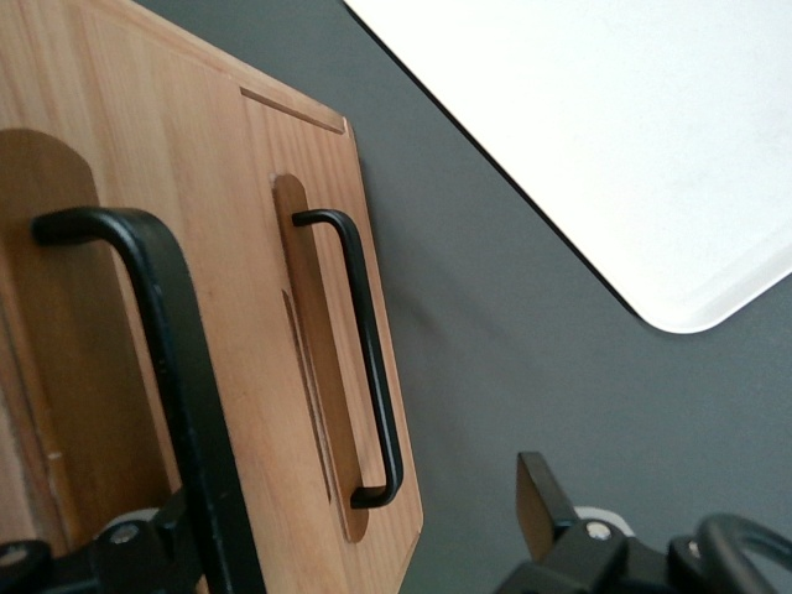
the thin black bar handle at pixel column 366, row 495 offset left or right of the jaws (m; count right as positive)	-0.011
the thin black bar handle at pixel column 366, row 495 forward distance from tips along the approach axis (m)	0.105
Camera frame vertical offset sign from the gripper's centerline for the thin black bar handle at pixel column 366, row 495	down
